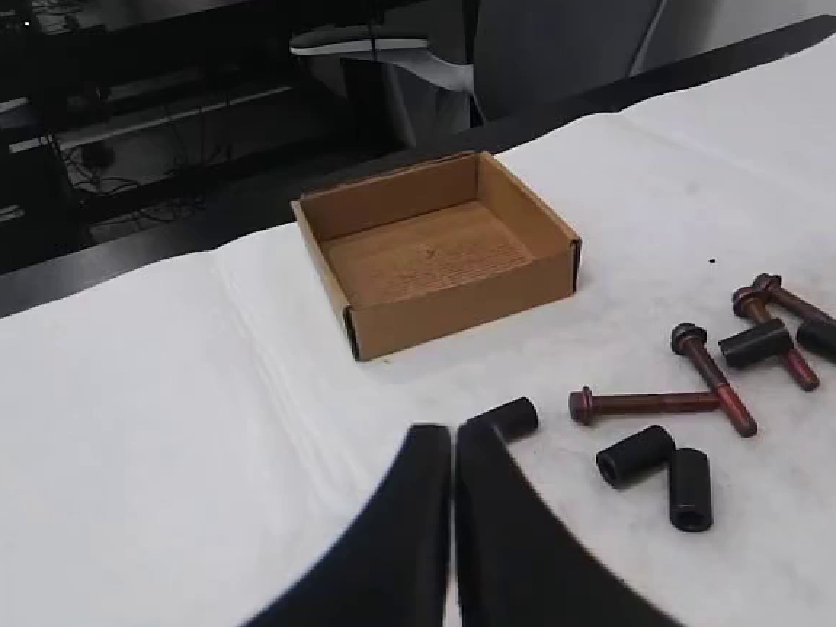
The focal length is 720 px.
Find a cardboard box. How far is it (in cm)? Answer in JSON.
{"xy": [431, 249], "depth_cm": 51.6}
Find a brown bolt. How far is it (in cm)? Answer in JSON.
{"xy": [689, 339], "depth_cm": 39.4}
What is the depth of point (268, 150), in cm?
215.0
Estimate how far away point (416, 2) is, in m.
1.37
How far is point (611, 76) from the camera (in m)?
1.02
